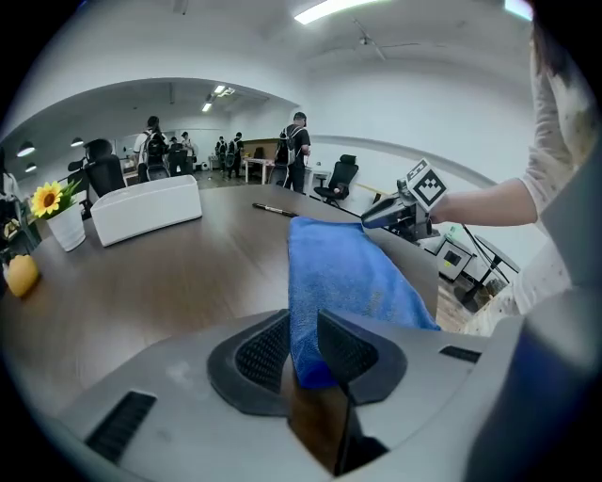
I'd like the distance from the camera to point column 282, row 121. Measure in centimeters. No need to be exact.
approx. 294 centimeters
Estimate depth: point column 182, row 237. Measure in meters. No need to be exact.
approx. 0.23 meters
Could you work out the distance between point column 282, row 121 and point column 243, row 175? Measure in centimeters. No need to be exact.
approx. 233 centimeters
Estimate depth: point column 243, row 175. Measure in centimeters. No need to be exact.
approx. 448 centimeters
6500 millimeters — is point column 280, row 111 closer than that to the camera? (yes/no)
yes
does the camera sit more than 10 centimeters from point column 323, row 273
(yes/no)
yes
